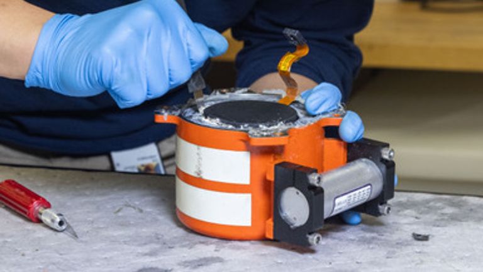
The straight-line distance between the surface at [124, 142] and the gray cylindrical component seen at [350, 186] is 414 mm.
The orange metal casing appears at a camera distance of 983 mm.
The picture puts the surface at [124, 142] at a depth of 1341 mm.
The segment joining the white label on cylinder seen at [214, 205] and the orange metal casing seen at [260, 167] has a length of 52 mm.
